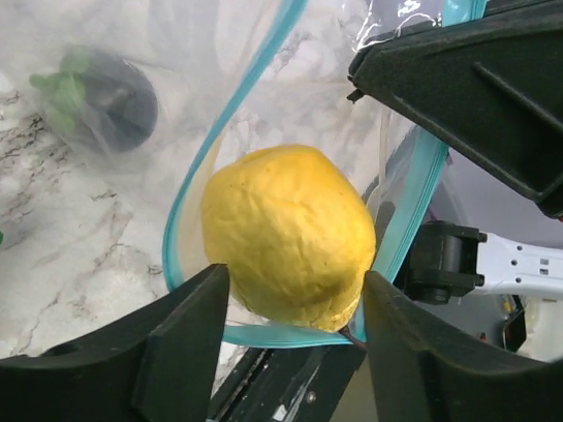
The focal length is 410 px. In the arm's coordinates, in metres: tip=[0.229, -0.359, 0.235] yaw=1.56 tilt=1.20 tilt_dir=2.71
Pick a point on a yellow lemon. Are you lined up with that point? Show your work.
Yellow lemon: at (289, 224)
Where the gripper would land if lowered vertically: (292, 280)
Gap right in the picture ≈ -0.008 m
Gap up in the picture ≈ 0.019 m
Picture right, in the arm's axes = (cos(yaw), sin(yaw)) = (cos(1.56), sin(1.56)) = (0.011, 1.000)
Picture up, in the arm's axes = (-sin(yaw), cos(yaw)) = (-1.000, 0.011)
Move = gap right × picture right + gap up × picture up = -0.008 × (0.011, 1.000) + 0.019 × (-1.000, 0.011) = (-0.019, -0.008) m
Target = tip + move = (0.229, -0.359) + (-0.019, -0.008) = (0.210, -0.367) m
Distance to move = √((-0.019)² + (-0.008)²) = 0.021 m
Lined up (within 0.02 m)? 0.021 ≥ 0.02, so no
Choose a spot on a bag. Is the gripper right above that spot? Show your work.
Bag: at (167, 77)
Where the gripper would land if lowered vertically: (292, 280)
Gap right in the picture ≈ 0.047 m, ignoring height (the point only appears left of the landing spot because of the viewpoint)
Gap up in the picture ≈ 0.181 m
Picture right, in the arm's axes = (cos(yaw), sin(yaw)) = (cos(1.56), sin(1.56)) = (0.011, 1.000)
Picture up, in the arm's axes = (-sin(yaw), cos(yaw)) = (-1.000, 0.011)
Move = gap right × picture right + gap up × picture up = 0.047 × (0.011, 1.000) + 0.181 × (-1.000, 0.011) = (-0.180, 0.049) m
Target = tip + move = (0.229, -0.359) + (-0.180, 0.049) = (0.049, -0.310) m
Distance to move = √((-0.180)² + 0.049²) = 0.187 m
Lined up (within 0.02 m)? 0.187 ≥ 0.02, so no
